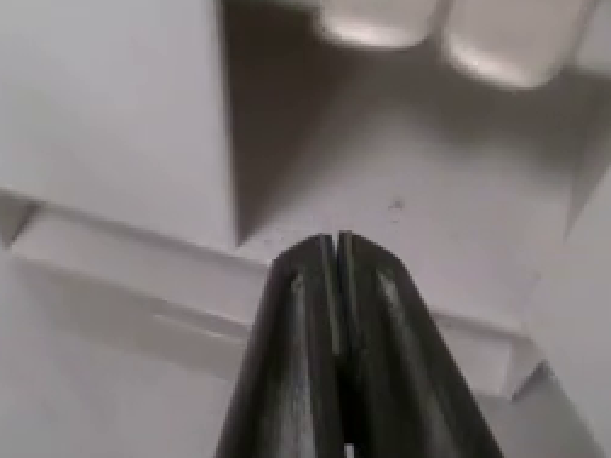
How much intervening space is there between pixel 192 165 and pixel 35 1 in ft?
0.565

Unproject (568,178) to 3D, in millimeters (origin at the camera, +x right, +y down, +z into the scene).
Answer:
(252, -47, 786)

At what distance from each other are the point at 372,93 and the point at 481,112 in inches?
4.37

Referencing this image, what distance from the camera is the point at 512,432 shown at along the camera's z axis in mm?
812

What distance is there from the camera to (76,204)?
755mm

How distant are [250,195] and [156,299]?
185 mm

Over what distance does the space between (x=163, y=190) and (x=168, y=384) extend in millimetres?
248

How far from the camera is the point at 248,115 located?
0.800 meters

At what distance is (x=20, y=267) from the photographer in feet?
2.955

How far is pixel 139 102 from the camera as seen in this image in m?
0.600

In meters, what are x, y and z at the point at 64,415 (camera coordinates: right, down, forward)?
(-0.257, 0.198, 0.822)

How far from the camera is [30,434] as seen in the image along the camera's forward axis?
2.666 ft

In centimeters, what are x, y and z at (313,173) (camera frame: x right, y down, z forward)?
(0.6, -5.2, 78.1)

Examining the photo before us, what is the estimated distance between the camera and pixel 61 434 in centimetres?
81.3

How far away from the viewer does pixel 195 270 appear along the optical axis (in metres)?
0.861

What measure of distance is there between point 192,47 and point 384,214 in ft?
0.957

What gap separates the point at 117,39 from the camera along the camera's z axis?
1.801 feet

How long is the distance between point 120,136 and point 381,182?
0.261m
